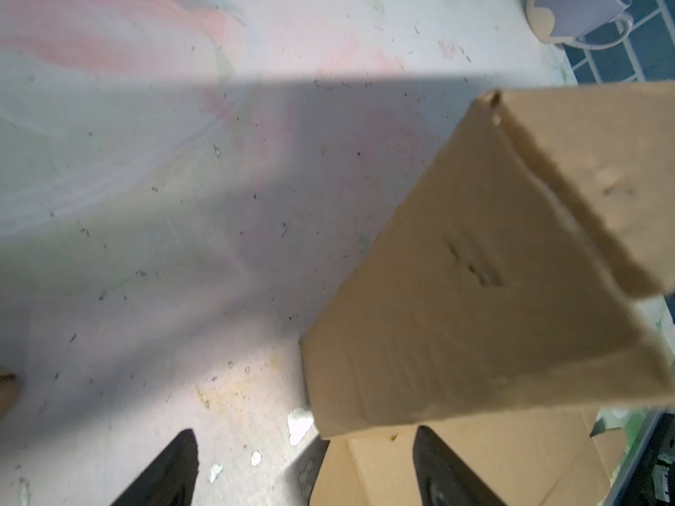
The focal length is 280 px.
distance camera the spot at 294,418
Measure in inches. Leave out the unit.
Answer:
6.8
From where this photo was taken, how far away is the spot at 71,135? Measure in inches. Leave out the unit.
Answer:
5.8
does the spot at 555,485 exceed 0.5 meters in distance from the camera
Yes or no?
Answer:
no
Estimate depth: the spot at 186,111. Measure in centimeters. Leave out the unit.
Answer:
18.4
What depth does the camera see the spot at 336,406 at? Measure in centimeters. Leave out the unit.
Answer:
14.7
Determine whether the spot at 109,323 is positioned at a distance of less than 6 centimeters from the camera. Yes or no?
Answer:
no
